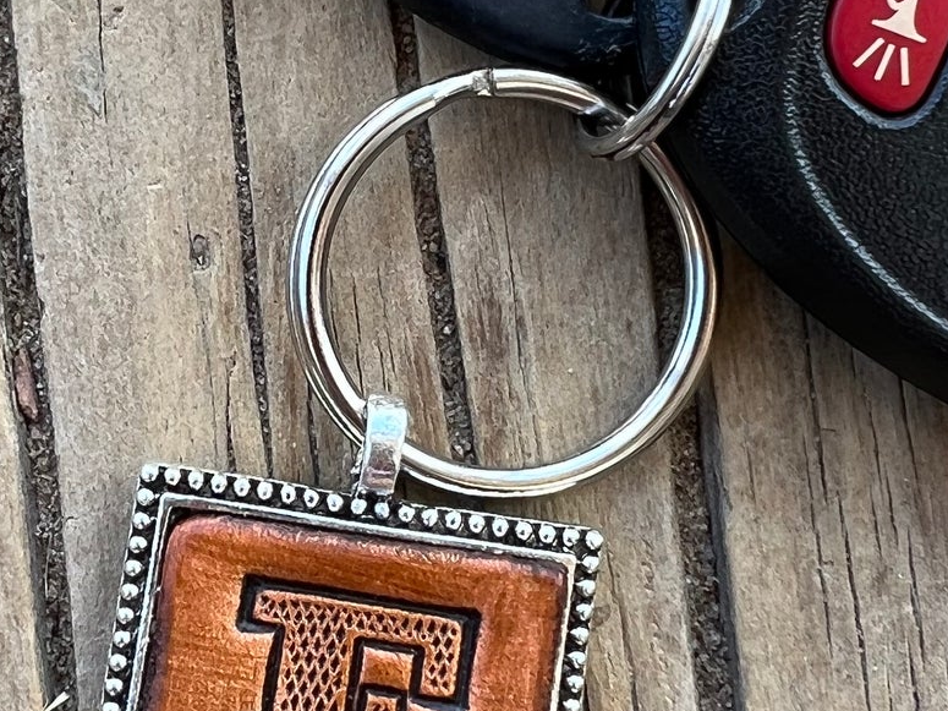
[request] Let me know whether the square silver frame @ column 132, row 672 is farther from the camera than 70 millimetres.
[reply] yes
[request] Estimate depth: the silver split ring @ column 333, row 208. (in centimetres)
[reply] Roughly 16.0 centimetres.
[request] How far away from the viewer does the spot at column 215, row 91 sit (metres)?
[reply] Estimated at 0.166 metres.
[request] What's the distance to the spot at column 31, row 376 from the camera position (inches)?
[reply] About 6.5 inches.
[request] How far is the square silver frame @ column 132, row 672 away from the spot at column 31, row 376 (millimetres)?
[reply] About 22 millimetres, straight-line.
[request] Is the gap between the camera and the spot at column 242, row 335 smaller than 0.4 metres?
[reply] yes
